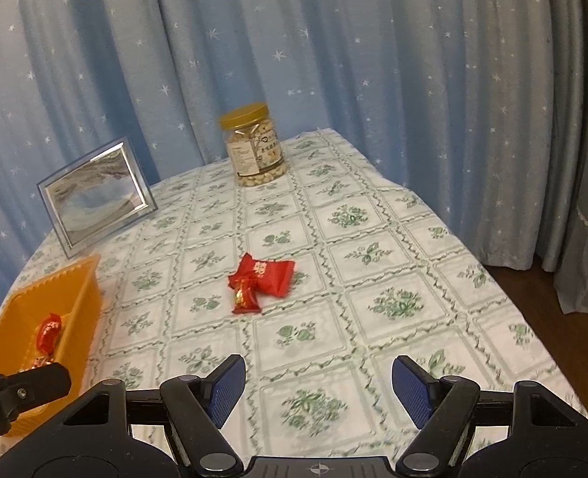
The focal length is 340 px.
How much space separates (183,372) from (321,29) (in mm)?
818

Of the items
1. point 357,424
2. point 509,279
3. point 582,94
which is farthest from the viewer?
point 509,279

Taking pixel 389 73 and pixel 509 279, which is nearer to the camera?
pixel 389 73

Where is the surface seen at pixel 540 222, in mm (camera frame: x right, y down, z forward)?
(981, -96, 1140)

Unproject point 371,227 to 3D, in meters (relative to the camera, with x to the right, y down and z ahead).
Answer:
(0.099, -0.015, 0.438)

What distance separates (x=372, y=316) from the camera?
31.6 cm

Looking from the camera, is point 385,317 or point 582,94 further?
point 582,94

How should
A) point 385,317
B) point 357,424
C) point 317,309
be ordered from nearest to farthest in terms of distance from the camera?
point 357,424, point 385,317, point 317,309

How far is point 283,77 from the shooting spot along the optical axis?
2.592ft

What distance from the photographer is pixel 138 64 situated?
680 millimetres

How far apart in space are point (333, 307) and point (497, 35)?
1.048 metres

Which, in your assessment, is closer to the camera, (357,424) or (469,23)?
(357,424)

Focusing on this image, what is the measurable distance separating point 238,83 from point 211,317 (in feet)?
2.194

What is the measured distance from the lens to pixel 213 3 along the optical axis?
2.279 feet

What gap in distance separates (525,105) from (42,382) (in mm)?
1289

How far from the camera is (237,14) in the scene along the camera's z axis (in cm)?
72.0

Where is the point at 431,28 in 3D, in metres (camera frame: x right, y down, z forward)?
(0.328, -0.543, 0.708)

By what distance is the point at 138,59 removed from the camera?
26.52 inches

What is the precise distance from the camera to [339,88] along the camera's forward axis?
866mm

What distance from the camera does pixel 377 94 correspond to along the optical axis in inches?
35.09

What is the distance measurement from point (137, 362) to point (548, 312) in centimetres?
135.1

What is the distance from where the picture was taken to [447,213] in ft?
3.311

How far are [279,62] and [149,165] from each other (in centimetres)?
42.2
